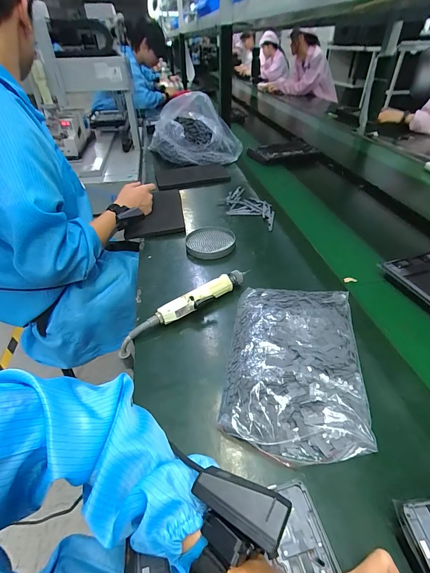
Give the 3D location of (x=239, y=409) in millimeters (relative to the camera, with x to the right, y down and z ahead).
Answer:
(31, 152, 370)

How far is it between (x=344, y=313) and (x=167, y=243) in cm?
44.1

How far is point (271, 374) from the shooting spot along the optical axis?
393mm

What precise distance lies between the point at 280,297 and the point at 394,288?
220 mm

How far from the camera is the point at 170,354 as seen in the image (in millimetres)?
474

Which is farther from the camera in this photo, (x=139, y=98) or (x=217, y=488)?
(x=139, y=98)

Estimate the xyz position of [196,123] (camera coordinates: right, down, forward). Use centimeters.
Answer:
(-7.8, -68.3, 124.4)

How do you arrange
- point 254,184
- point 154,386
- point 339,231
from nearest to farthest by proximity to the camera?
point 154,386 < point 339,231 < point 254,184

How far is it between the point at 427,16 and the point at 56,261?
65.18 inches

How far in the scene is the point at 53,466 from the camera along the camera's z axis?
24.2 cm

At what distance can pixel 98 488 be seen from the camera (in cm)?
25.0

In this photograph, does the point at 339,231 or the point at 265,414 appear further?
the point at 339,231

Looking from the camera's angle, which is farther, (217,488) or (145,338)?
(145,338)

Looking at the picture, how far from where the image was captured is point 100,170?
1220 millimetres

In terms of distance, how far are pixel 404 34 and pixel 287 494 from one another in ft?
5.907

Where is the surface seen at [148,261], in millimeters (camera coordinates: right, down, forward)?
(-151, -57, 670)

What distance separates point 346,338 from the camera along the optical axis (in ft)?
1.447

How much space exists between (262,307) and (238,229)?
335 mm

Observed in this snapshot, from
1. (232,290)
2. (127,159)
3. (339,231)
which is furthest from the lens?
(127,159)

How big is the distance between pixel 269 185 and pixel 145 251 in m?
0.669

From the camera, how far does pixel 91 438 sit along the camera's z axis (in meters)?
0.266

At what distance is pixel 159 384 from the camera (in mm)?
428

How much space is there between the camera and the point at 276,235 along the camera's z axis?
740 mm
